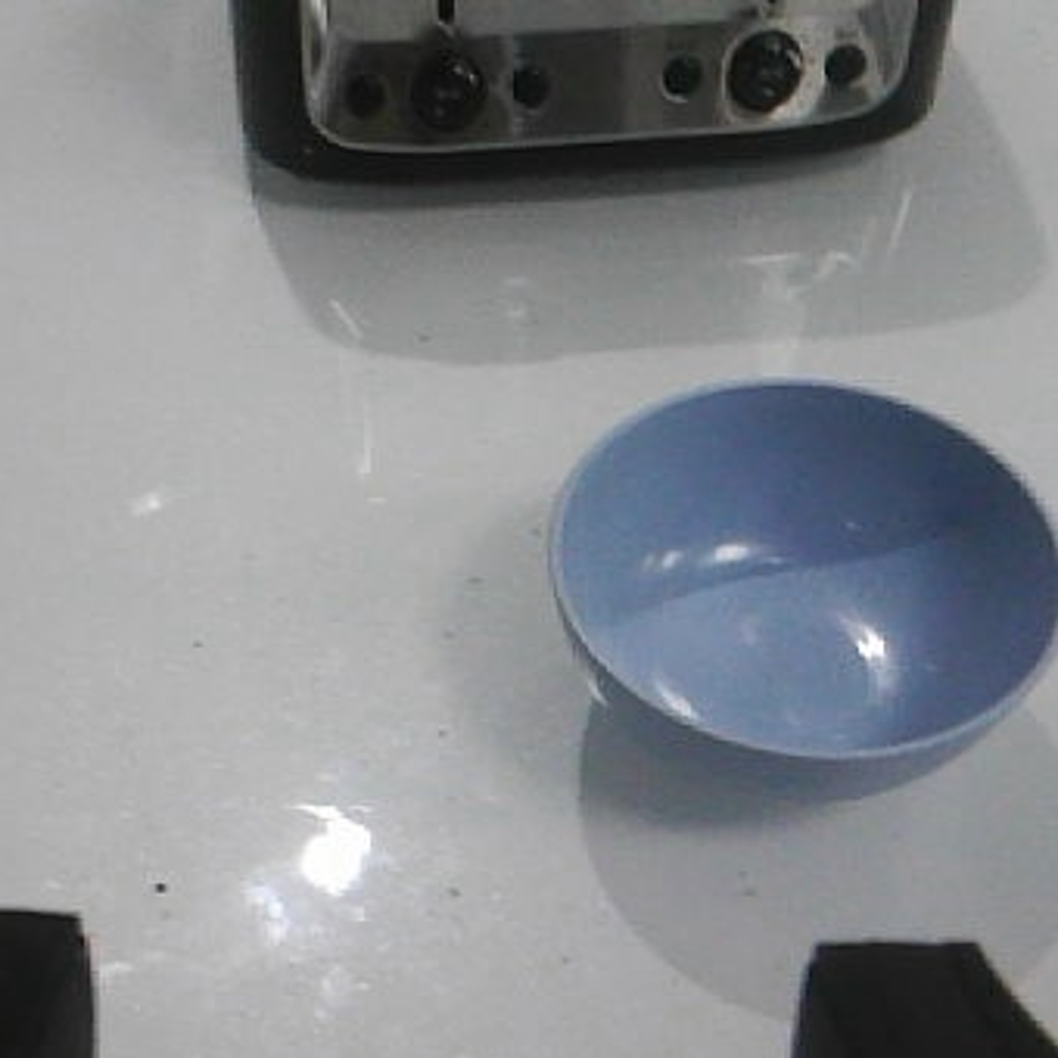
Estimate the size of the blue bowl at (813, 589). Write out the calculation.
True size ≈ 13.2 cm
Edges: (554, 521), (1053, 640)
Apparent size = sqrt((1053 - 554)^2 + (640 - 521)^2) = 513 px
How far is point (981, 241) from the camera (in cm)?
56.6
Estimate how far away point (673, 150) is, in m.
0.572
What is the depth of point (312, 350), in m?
0.538
